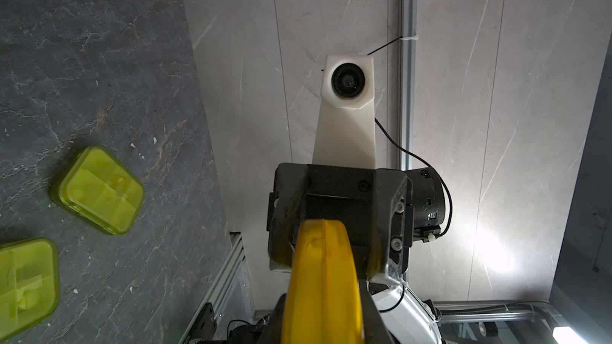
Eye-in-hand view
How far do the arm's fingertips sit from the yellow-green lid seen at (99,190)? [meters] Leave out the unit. 0.319
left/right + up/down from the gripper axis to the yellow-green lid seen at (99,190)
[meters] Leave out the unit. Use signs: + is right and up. -0.254, -0.065
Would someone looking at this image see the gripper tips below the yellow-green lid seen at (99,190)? yes
